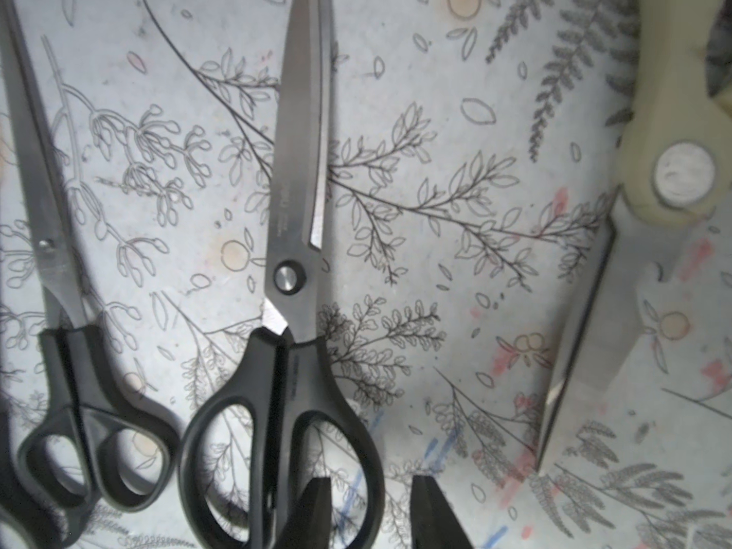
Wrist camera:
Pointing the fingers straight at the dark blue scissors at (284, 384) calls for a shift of 2.6 centimetres left and 2.0 centimetres up.
